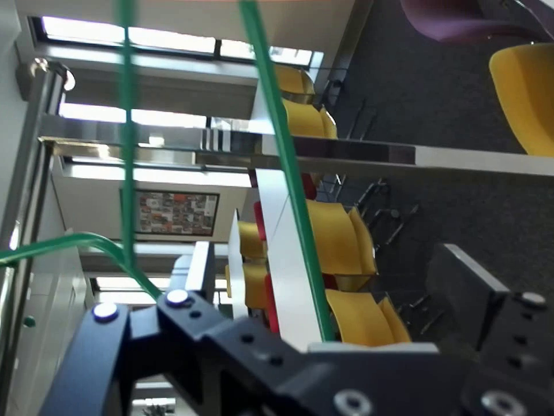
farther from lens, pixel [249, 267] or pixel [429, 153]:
Pixel [249, 267]
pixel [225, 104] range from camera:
388 centimetres
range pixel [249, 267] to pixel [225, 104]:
165 centimetres
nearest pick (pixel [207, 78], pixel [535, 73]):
Pixel [535, 73]
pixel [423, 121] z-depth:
251 centimetres
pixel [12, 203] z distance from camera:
27 centimetres
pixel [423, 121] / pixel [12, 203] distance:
255 centimetres
